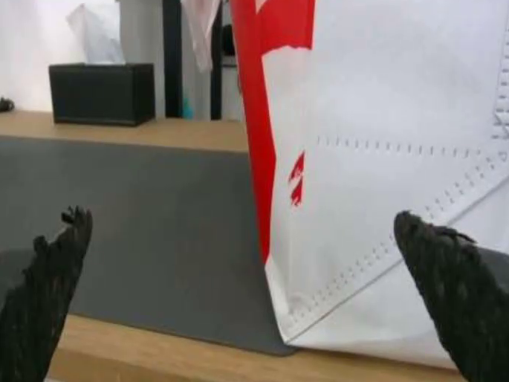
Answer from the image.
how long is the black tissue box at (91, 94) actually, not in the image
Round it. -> Approximately 9 in
